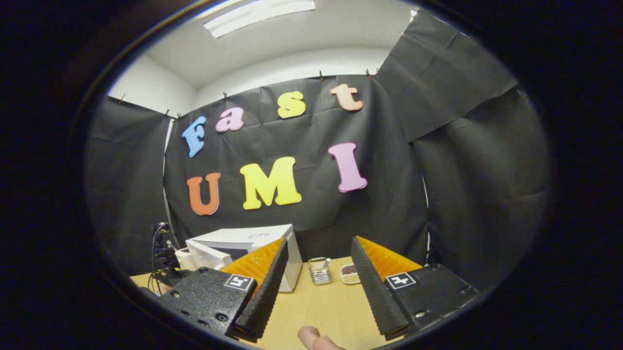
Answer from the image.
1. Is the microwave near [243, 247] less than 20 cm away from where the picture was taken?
no
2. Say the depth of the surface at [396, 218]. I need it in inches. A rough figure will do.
About 32 in from the camera.
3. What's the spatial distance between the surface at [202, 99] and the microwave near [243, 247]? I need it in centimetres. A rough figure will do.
Looks like 147 cm.
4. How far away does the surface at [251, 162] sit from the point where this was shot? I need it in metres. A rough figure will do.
Somewhere near 0.93 m.
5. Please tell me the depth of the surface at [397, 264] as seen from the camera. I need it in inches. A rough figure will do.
That's 3 in.
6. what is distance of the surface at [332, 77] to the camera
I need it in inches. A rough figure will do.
Roughly 39 in.
